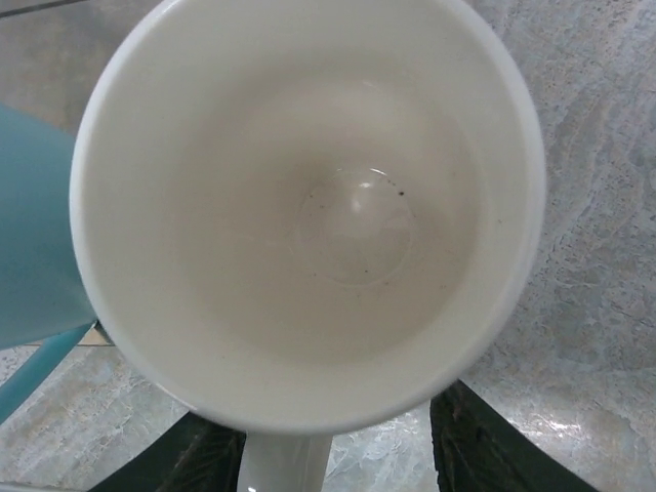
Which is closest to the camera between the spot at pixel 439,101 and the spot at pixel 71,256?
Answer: the spot at pixel 439,101
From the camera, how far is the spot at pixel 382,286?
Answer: 14.0 cm
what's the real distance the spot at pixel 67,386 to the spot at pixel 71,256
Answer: 10.9 cm
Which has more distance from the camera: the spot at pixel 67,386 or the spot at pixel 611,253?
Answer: the spot at pixel 67,386
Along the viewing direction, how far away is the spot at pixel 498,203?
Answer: 7.6 cm
